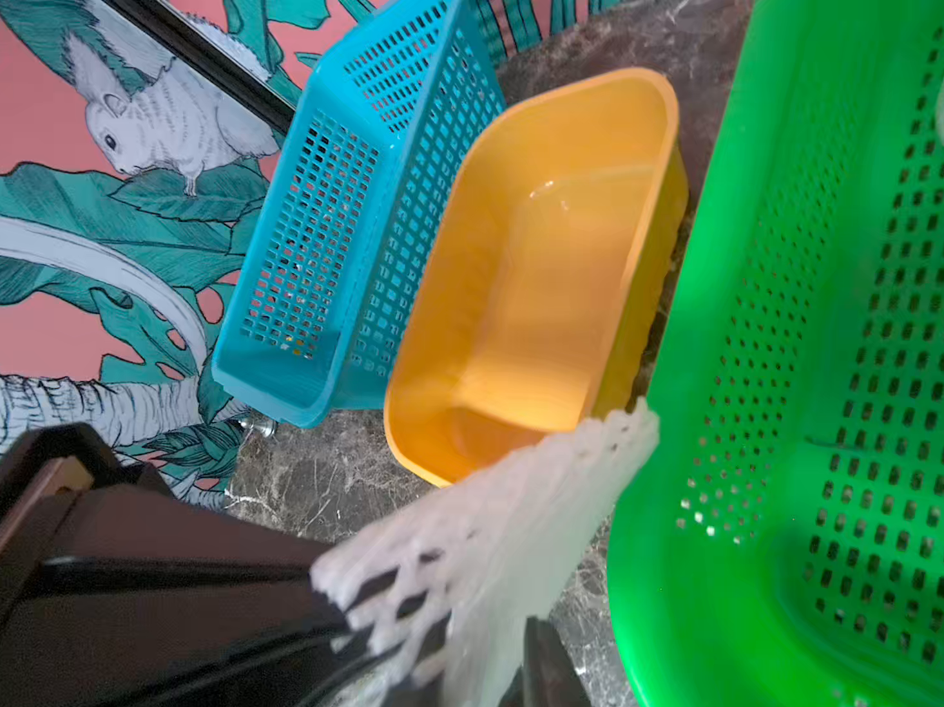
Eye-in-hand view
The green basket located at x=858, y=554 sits 18 centimetres from the gripper's fingertips.
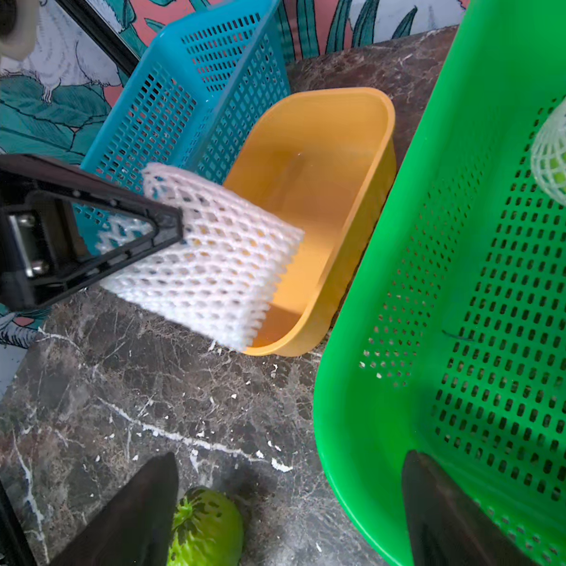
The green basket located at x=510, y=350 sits 19 centimetres from the gripper's fingertips.
